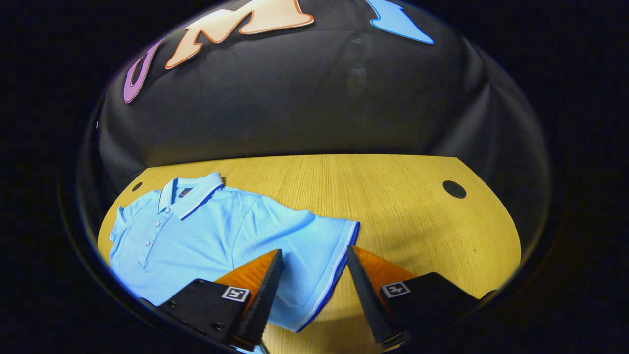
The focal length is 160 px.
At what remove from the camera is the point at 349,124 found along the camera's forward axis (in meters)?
0.294

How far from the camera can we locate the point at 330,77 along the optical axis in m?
0.228

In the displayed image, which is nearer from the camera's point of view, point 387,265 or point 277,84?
point 387,265

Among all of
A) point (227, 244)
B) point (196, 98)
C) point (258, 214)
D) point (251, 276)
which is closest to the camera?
point (251, 276)

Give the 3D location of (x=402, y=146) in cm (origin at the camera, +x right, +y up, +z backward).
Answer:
(21.1, 9.6, -32.9)

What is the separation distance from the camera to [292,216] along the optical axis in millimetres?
183

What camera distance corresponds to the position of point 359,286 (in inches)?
3.21

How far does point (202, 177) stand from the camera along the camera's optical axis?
267mm

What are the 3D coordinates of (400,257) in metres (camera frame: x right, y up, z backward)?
(0.089, -0.089, -0.127)

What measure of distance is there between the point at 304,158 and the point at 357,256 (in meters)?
0.249

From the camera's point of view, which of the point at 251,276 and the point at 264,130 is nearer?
the point at 251,276

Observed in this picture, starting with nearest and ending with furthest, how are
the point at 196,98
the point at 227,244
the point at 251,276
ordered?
the point at 251,276
the point at 227,244
the point at 196,98

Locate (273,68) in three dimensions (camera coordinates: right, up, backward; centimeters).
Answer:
(-7.6, 23.5, -20.9)

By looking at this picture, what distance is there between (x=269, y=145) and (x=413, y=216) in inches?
12.12

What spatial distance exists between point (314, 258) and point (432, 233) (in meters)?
0.147

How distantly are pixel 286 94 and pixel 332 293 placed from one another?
336 mm

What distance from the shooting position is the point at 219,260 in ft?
0.425

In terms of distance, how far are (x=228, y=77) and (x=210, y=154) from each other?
0.218m

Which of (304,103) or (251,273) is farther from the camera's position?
(304,103)

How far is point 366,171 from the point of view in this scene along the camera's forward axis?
26.7cm

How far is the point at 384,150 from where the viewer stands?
1.106ft

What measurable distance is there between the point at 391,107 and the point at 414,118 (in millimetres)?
69

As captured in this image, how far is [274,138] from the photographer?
0.313 metres
